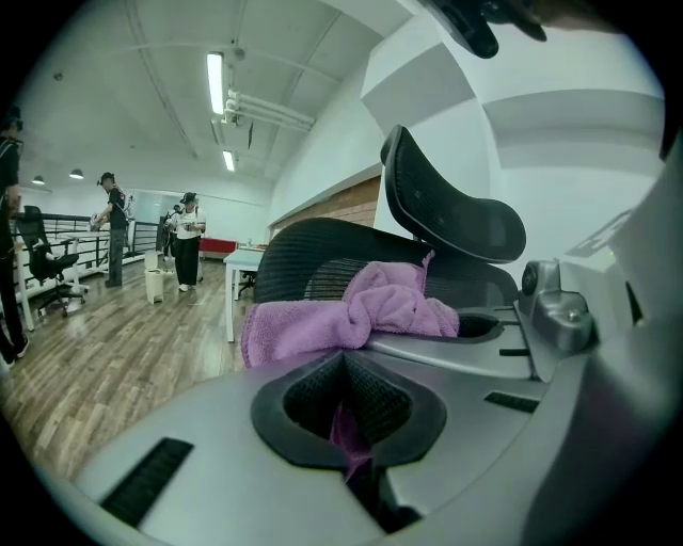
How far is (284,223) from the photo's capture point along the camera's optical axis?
2.975 metres

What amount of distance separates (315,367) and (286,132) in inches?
141.05

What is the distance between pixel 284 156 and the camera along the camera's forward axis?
3090mm

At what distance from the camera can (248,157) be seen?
123.26 inches

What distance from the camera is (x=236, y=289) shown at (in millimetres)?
2154

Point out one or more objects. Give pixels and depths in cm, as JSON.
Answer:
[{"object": "cloth", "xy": [320, 323], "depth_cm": 10.4}, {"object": "curved headrest", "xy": [448, 207], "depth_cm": 17.9}, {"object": "white desk", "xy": [240, 262], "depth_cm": 118.0}]

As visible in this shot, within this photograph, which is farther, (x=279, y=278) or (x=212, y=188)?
(x=212, y=188)

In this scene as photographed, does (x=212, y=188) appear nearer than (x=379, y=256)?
No

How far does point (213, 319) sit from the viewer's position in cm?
151.5

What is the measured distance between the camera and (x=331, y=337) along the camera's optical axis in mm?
103

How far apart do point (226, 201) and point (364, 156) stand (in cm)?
447.0

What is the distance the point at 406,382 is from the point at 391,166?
152mm

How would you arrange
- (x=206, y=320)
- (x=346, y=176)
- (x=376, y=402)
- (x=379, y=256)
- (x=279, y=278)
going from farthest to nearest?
1. (x=206, y=320)
2. (x=346, y=176)
3. (x=379, y=256)
4. (x=279, y=278)
5. (x=376, y=402)

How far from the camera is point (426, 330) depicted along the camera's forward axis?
11.0cm

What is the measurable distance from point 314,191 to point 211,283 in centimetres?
273.4

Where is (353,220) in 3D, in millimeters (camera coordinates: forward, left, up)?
(1104, -90, 346)

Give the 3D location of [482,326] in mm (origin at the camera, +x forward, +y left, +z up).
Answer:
(105, -120, -50)

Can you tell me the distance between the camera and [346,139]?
1.032 metres
